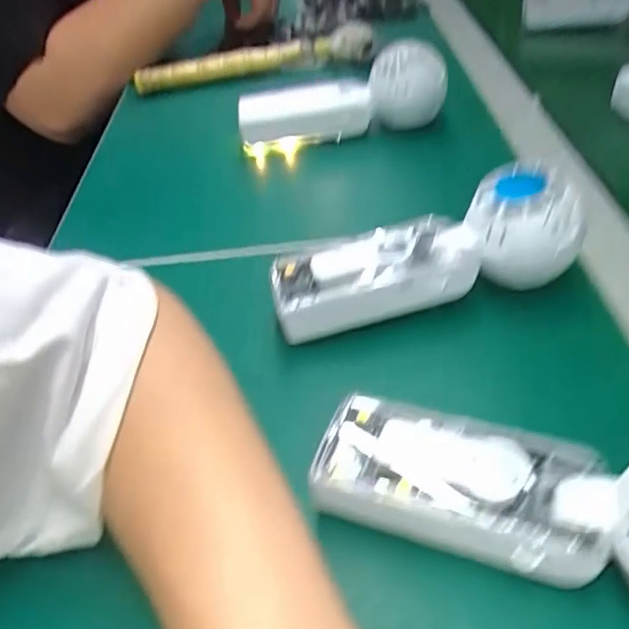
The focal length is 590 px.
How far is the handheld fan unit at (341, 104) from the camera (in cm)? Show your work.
Opposite edges: (237, 117), (447, 76)
Actual span ≈ 18.0 cm
Span in pixels = √((447 − 237)² + (117 − 76)²) = 214 px
Distance from the camera = focal length × actual span ÷ span in pixels = 590 × 18.0 ÷ 214 = 49.6 cm
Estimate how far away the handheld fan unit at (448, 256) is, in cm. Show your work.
Opposite edges: (271, 286), (583, 210)
Actual span ≈ 17.3 cm
Span in pixels = √((583 − 271)² + (286 − 210)²) = 321 px
Distance from the camera = focal length × actual span ÷ span in pixels = 590 × 17.3 ÷ 321 = 31.8 cm
